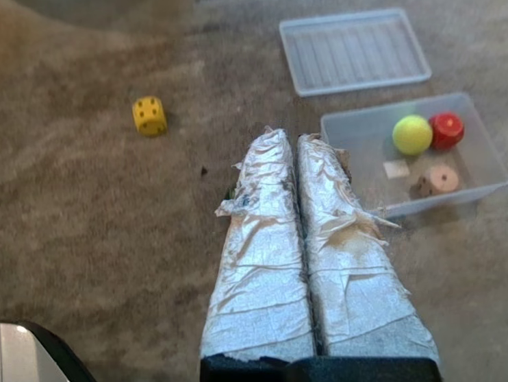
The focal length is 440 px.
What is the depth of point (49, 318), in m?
0.655
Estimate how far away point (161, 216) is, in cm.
73.1
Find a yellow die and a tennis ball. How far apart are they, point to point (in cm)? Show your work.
Yellow die: pixel (150, 121), depth ~ 76.0 cm
Tennis ball: pixel (412, 131), depth ~ 74.4 cm
Offset across the image ~ 44.4 cm
Depth offset = 76.0 - 74.4 = 1.6 cm
Distance = sqrt(offset across the image**2 + depth offset**2) = sqrt(44.4**2 + 1.6**2) = 44.4 cm
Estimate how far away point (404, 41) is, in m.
0.898
